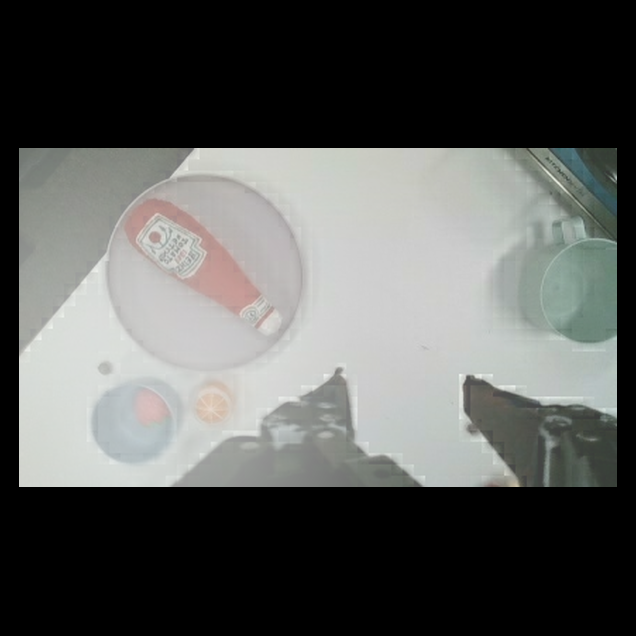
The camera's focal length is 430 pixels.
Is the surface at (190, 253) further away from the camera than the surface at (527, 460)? Yes.
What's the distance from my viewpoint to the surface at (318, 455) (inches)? 3.9 inches.
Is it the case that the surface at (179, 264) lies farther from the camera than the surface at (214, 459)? Yes.
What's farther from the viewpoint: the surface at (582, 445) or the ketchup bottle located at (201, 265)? The ketchup bottle located at (201, 265).
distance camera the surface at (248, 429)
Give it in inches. 22.2 inches.
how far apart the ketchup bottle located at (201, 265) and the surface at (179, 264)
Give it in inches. 1.0 inches.
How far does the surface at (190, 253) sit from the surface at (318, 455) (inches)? 17.9 inches.
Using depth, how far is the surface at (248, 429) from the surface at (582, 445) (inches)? 19.6 inches.
